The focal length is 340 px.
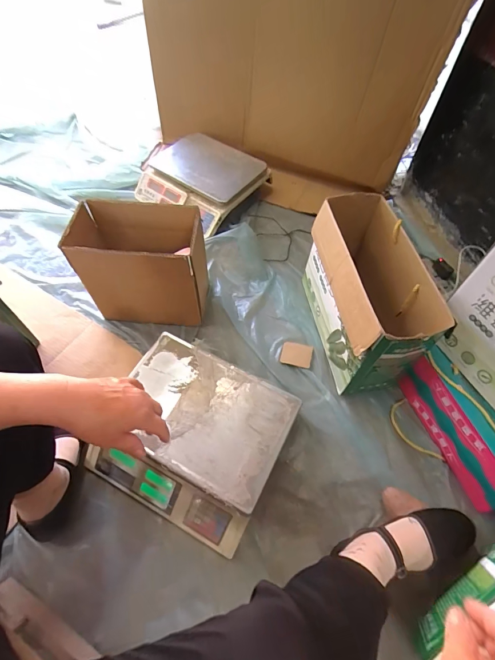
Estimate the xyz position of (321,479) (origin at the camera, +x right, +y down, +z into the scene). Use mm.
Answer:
(150, 302, 693)

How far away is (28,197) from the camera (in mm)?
1191

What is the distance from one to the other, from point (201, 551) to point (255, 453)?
0.202 m

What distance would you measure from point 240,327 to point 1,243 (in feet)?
2.633

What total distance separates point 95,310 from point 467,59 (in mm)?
1131

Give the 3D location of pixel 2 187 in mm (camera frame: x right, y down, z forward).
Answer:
(-868, -504, 1213)

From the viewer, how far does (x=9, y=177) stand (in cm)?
122.6

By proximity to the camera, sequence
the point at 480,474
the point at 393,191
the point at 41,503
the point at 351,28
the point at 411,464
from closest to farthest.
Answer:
the point at 41,503
the point at 480,474
the point at 411,464
the point at 351,28
the point at 393,191

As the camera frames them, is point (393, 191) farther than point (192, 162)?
Yes

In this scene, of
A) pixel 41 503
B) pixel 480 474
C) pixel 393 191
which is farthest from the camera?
pixel 393 191

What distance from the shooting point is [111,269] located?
0.716 meters

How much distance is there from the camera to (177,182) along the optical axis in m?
1.098

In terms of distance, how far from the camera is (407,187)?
1.177m

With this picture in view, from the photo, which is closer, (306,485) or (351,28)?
(306,485)

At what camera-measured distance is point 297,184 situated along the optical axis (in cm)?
118.4

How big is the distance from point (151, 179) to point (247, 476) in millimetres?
967

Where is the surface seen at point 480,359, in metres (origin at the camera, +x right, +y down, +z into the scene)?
(0.433, 0.055, 0.636)

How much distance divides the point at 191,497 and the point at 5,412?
1.295ft

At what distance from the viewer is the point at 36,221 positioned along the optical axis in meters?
1.097

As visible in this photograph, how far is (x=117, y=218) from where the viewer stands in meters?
0.734

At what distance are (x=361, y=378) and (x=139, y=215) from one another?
0.582 m

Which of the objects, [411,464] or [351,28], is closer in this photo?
[411,464]

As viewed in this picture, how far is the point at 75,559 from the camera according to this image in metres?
0.624
